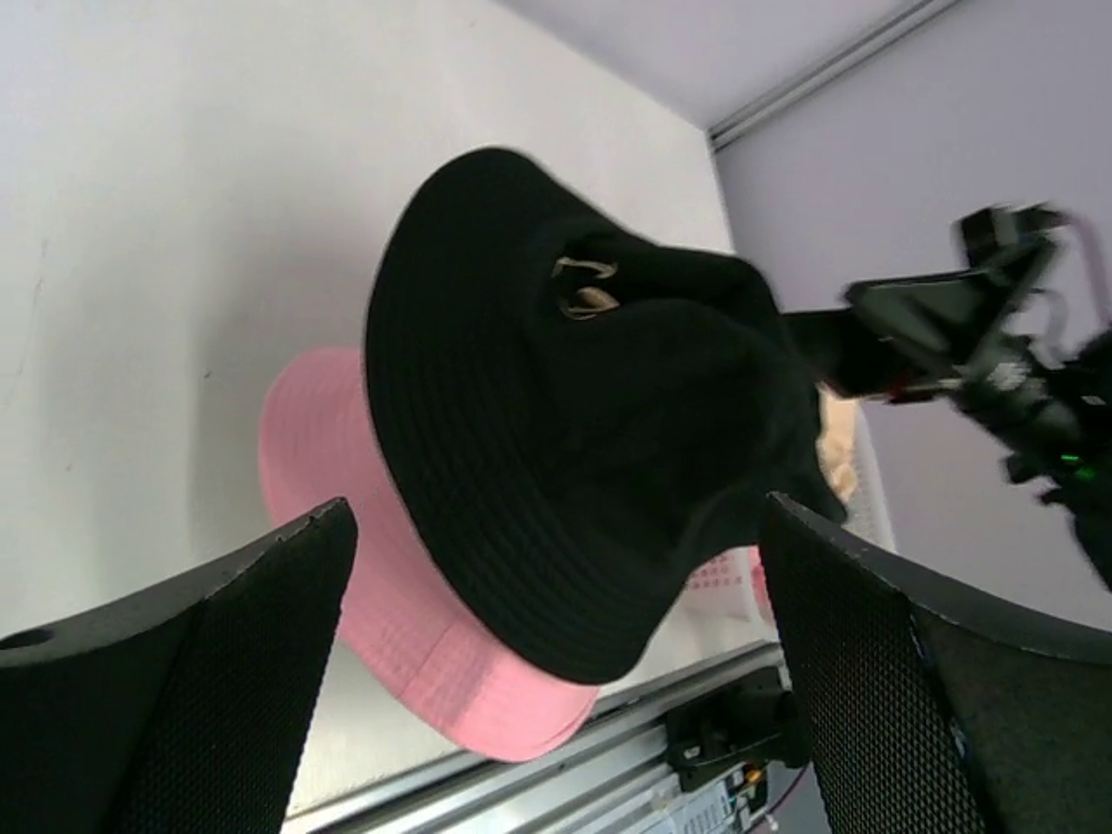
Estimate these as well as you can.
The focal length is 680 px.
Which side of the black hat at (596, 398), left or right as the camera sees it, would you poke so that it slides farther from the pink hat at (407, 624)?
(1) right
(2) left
(2) left
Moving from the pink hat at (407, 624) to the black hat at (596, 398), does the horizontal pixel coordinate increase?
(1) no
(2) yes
(2) yes
